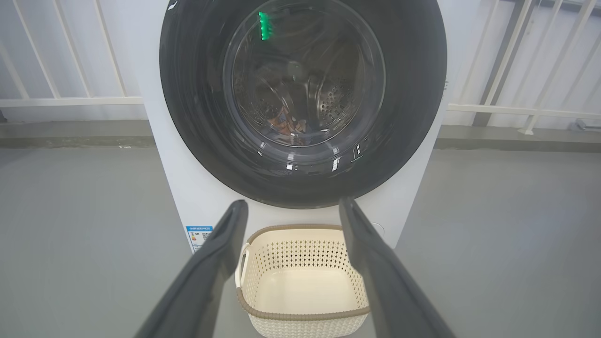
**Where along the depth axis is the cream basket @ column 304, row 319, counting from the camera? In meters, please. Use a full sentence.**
The cream basket @ column 304, row 319 appears at a camera distance of 0.373 meters.

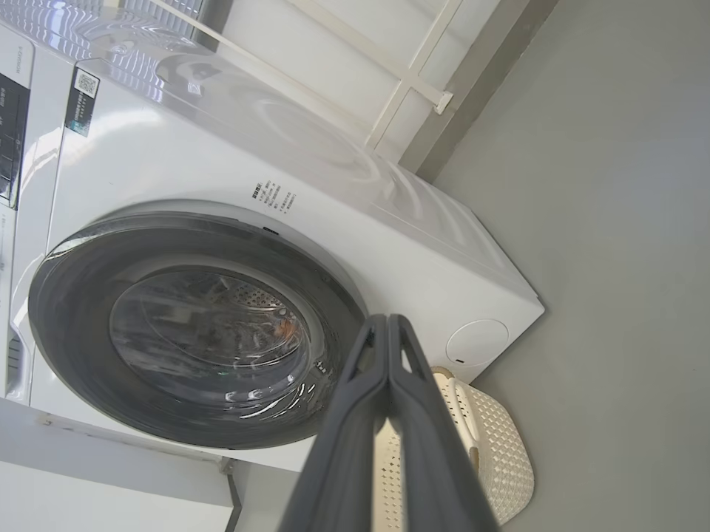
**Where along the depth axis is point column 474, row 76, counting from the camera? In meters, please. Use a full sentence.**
Point column 474, row 76 appears at a camera distance of 1.067 meters.

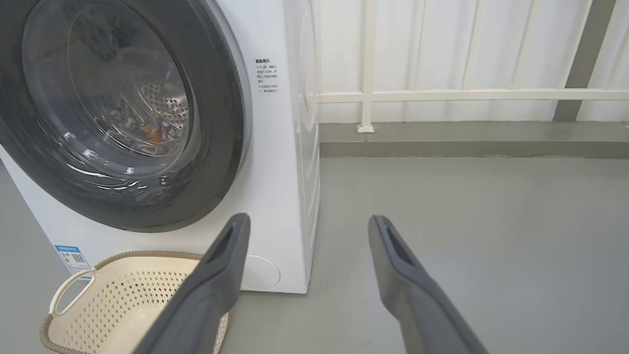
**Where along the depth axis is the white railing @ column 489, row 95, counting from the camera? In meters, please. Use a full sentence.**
The white railing @ column 489, row 95 appears at a camera distance of 1.227 meters.

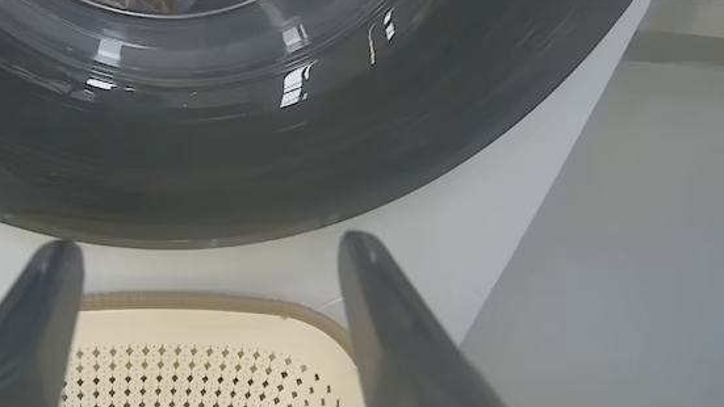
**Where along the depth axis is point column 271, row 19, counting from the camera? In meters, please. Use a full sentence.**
Point column 271, row 19 appears at a camera distance of 0.365 meters.

